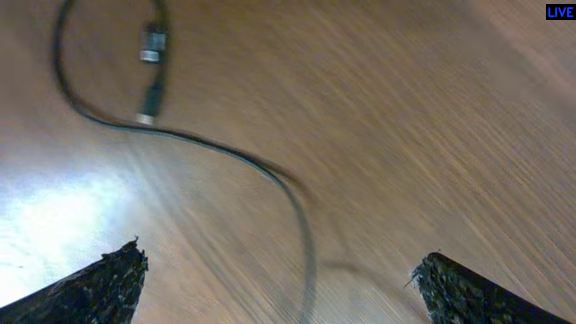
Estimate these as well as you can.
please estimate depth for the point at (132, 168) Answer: ~242 mm
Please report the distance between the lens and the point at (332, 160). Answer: ~214 mm
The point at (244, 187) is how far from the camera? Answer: ~225 mm
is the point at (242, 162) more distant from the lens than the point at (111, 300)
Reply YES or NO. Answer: YES
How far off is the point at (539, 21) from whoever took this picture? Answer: ~192 mm
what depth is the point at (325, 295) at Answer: ~214 mm
